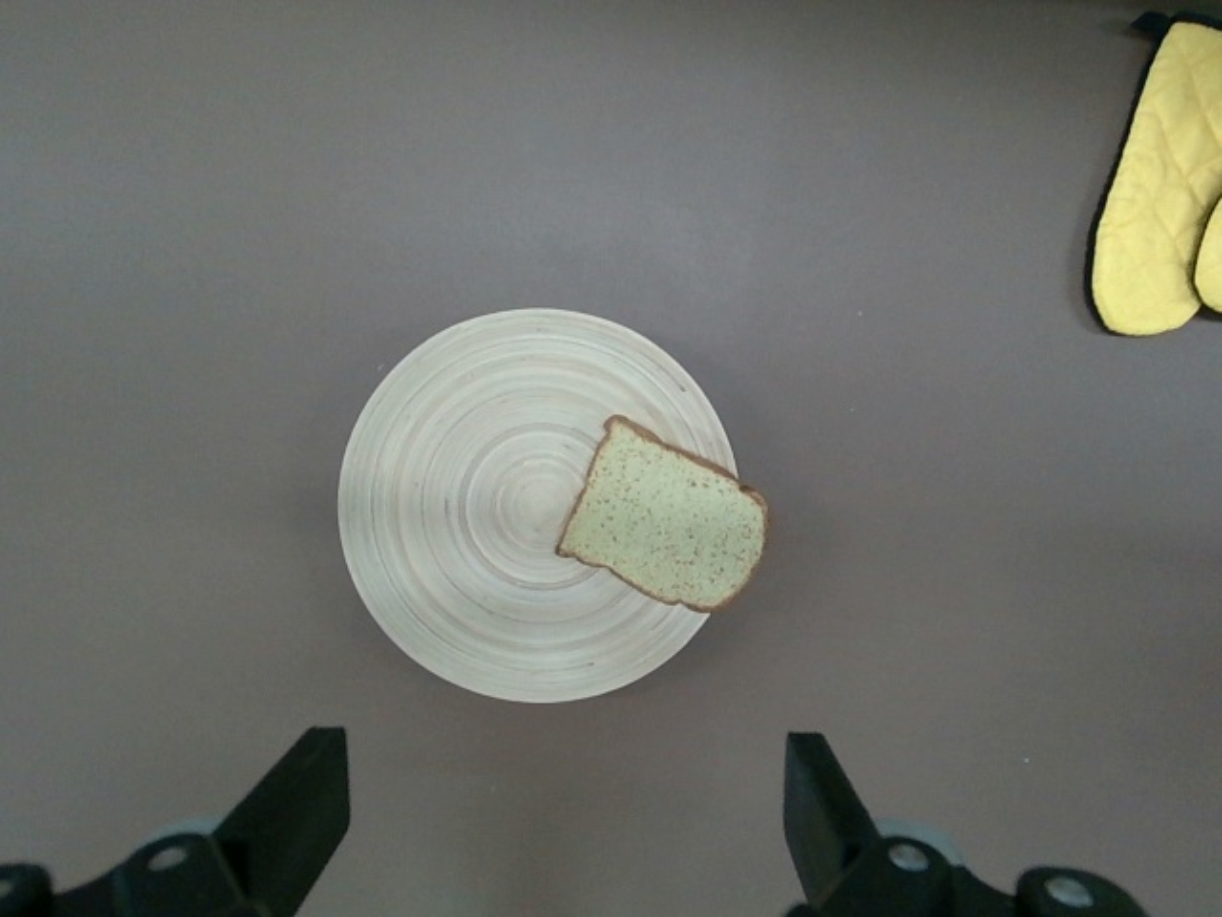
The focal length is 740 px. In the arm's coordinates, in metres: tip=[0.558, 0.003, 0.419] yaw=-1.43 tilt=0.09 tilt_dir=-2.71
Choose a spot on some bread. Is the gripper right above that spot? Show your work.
Bread: at (659, 516)
Spot straight below the gripper: (589, 454)
Offset right in the image ≈ 0.052 m
Offset up in the image ≈ -0.043 m
Image right, in the arm's axes = (cos(yaw), sin(yaw)) = (cos(-1.43), sin(-1.43)) = (0.140, -0.990)
Image up, in the arm's axes = (-sin(yaw), cos(yaw)) = (0.990, 0.140)
Move = offset right · image right + offset up · image up = 0.052 · (0.140, -0.990) + (-0.043) · (0.990, 0.140) = (-0.035, -0.057) m
New position = tip + move = (0.558, 0.003) + (-0.035, -0.057) = (0.523, -0.054) m
Length of the move = √((-0.035)² + (-0.057)²) = 0.067 m
Lined up (within 0.02 m)? 0.067 ≥ 0.02, so no
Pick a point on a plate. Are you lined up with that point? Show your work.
Plate: at (472, 444)
Spot straight below the gripper: (589, 454)
Offset right in the image ≈ -0.088 m
Offset up in the image ≈ 0.011 m
Image right, in the arm's axes = (cos(yaw), sin(yaw)) = (cos(-1.43), sin(-1.43)) = (0.140, -0.990)
Image up, in the arm's axes = (-sin(yaw), cos(yaw)) = (0.990, 0.140)
Move = offset right · image right + offset up · image up = -0.088 · (0.140, -0.990) + 0.011 · (0.990, 0.140) = (-0.001, 0.089) m
New position = tip + move = (0.558, 0.003) + (-0.001, 0.089) = (0.557, 0.092) m
Length of the move = √((-0.001)² + 0.089²) = 0.089 m
Lined up (within 0.02 m)? 0.089 ≥ 0.02, so no
